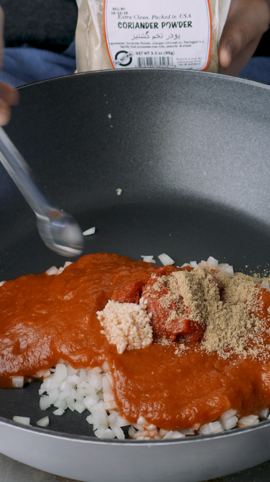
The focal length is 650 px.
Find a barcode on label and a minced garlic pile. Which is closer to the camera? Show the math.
Barcode on label: pixel (154, 61), depth ≈ 62.9 cm
Minced garlic pile: pixel (126, 325), depth ≈ 47.1 cm
Comparison: 47.1 < 62.9
Answer: minced garlic pile
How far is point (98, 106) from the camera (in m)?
0.626
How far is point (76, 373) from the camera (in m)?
0.484
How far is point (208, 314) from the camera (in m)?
0.483
